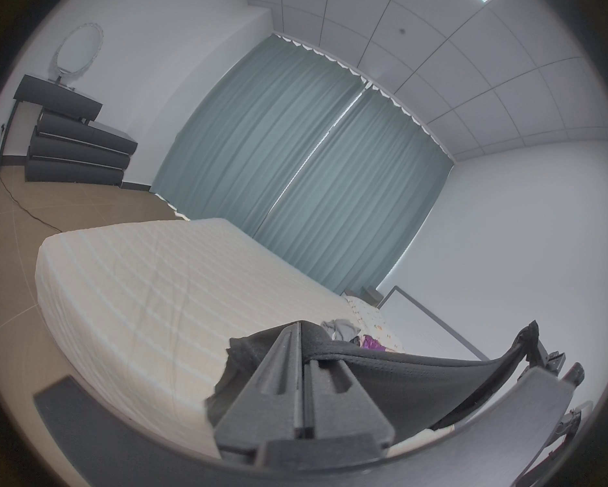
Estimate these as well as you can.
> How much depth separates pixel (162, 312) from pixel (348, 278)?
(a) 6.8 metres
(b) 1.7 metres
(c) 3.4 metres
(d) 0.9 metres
b
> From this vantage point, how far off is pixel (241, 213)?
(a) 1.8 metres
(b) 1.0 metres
a
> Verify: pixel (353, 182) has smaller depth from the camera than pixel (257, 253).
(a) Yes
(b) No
b
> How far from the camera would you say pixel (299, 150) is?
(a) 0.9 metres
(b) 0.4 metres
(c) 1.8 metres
c
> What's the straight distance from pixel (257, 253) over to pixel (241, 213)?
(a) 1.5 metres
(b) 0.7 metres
b
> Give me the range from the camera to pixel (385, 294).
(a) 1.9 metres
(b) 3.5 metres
a
